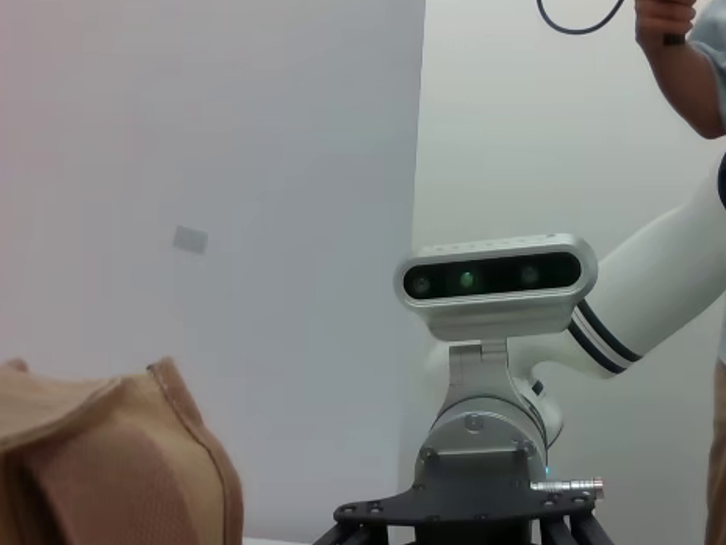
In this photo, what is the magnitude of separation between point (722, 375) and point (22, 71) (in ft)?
2.812

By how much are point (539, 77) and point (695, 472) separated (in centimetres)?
99.6

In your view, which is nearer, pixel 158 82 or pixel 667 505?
pixel 158 82

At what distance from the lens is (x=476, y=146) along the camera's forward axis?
201.2 centimetres

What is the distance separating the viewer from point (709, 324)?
2.214 m

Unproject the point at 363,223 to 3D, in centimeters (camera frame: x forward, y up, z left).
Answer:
(93.6, 4.9, -0.1)

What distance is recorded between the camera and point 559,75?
1.991 metres

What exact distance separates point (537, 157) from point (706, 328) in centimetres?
60.6

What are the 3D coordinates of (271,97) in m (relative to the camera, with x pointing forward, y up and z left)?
(0.921, 0.168, 0.088)

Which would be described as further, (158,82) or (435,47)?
(435,47)

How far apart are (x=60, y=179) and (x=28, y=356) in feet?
0.588

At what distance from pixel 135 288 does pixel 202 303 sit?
68 millimetres

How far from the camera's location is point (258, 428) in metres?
0.961

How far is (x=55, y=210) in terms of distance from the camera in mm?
939

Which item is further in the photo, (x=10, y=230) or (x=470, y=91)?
(x=470, y=91)

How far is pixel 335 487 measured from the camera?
95.6 cm

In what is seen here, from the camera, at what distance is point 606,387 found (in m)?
2.229

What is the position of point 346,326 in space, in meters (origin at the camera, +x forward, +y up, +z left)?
(0.947, -0.054, 0.016)

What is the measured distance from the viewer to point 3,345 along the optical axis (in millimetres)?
953

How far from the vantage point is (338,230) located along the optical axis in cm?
93.7

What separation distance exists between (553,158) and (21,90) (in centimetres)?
130.1
